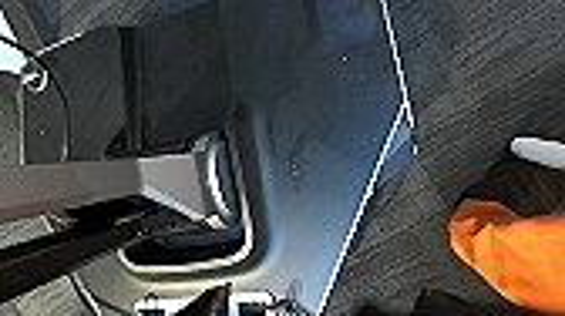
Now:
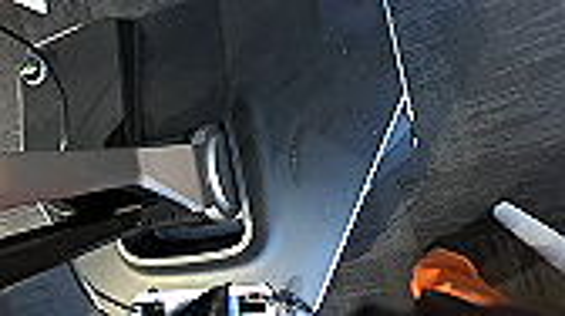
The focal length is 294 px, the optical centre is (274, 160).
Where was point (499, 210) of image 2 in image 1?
[516, 146]
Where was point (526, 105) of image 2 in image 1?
[511, 38]
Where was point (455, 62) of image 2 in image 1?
[430, 16]
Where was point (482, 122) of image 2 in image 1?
[473, 65]
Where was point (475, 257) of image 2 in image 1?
[507, 199]
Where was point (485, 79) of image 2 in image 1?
[464, 24]
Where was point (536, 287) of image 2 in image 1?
out of view
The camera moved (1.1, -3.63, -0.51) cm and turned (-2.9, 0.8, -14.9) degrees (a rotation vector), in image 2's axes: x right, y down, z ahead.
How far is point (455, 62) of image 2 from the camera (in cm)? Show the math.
Same point in image 1: (430, 16)
Lens distortion: small
Corrected for the turn = (430, 16) rotated by (2.9, -0.8, 14.9) degrees = (462, 44)
Shift in y = 44 - 62 = -18 px
Pixels from centre = 44 - 160 = -116 px
Depth = (focal length · move down - pixels from centre · move ahead) / shift = (294 · (-3.63) - (-116) · (-0.51)) / (-18) = (-1067.22 - 59.16) / (-18) = -1126.38 / (-18) = 62.6 cm
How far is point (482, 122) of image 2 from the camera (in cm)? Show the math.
Same point in image 1: (473, 65)
Lens distortion: small
Corrected for the turn = (473, 65) rotated by (2.9, -0.8, 14.9) degrees = (489, 104)
Shift in y = 104 - 122 = -18 px
Pixels from centre = 104 - 160 = -56 px
Depth = (focal length · move down - pixels from centre · move ahead) / shift = (294 · (-3.63) - (-56) · (-0.51)) / (-18) = (-1067.22 - 28.56) / (-18) = -1095.78 / (-18) = 60.9 cm
